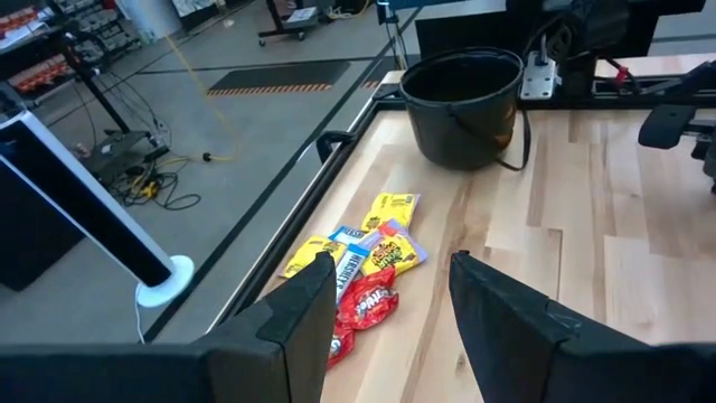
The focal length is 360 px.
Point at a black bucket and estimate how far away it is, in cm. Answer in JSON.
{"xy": [464, 106], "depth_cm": 46.8}
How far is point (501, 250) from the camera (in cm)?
45.1
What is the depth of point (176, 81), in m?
3.99
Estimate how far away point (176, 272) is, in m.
1.77
